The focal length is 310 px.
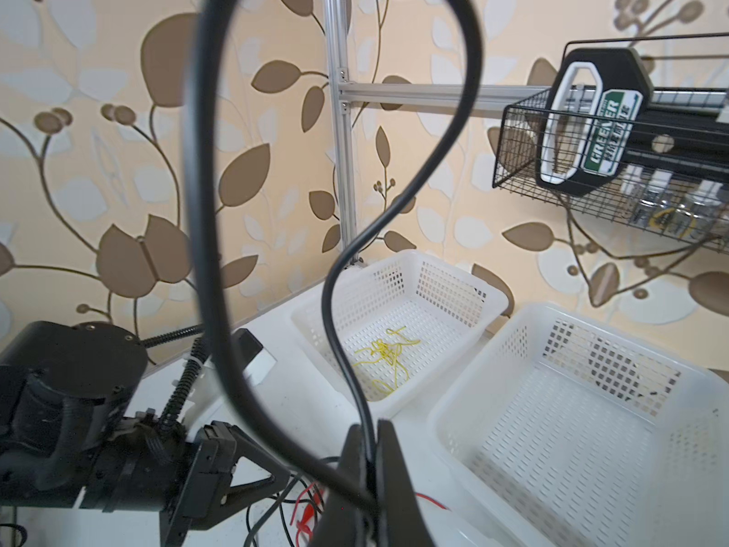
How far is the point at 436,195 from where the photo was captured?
2.090ft

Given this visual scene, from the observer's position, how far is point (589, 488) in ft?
1.30

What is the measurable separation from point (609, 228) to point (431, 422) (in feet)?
1.20

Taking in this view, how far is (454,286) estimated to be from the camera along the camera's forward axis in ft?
2.11

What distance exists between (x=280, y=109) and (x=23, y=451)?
24.92 inches

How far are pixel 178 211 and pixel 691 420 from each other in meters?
0.86

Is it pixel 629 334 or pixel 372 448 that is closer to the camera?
pixel 372 448

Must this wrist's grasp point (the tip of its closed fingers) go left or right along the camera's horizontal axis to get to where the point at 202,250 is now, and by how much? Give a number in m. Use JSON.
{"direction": "left", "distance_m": 0.024}

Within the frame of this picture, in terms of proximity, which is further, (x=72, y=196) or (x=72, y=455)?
(x=72, y=196)

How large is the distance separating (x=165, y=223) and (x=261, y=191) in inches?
7.84

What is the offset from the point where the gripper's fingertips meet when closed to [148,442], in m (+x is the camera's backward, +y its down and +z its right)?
(-0.137, 0.069, -0.161)

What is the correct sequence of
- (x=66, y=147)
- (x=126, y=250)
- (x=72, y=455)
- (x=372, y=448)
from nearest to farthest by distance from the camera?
1. (x=372, y=448)
2. (x=72, y=455)
3. (x=66, y=147)
4. (x=126, y=250)

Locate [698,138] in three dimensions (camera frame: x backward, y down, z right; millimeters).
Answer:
(-241, -103, 271)

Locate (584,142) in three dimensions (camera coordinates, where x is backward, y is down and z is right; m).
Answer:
(-0.304, -0.124, 0.223)

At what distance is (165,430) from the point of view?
9.58 inches

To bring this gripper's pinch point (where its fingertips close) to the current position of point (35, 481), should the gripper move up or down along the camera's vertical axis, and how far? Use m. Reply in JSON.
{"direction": "down", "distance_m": 0.070}

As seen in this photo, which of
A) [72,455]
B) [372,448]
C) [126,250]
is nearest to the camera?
[372,448]

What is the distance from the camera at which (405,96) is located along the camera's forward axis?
1.913 feet

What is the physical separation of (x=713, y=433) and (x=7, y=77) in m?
0.96

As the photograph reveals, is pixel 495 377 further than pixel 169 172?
No

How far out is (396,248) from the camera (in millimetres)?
785

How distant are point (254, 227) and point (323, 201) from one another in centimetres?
19.8

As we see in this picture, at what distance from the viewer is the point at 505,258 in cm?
57.4

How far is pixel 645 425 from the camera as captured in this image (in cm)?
45.7

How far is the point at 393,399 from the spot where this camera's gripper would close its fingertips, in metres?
0.32

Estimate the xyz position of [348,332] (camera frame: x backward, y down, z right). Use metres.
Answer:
(-0.641, 0.114, -0.031)

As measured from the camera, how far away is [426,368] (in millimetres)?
436
